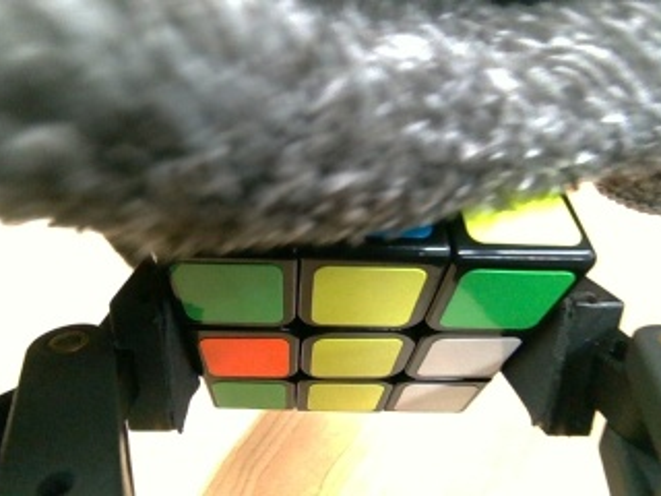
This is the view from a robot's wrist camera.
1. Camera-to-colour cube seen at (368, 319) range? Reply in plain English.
3.1 inches.
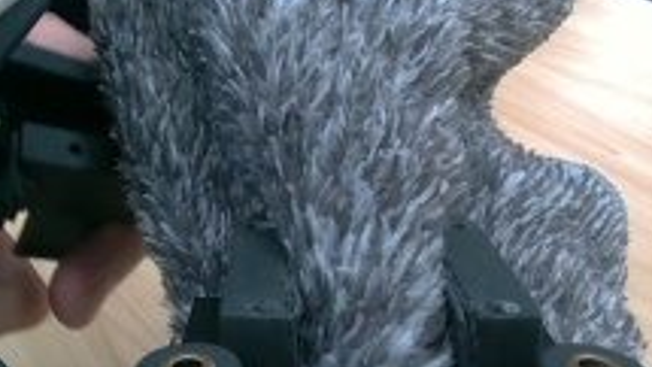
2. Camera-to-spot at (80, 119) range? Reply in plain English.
5.9 inches.
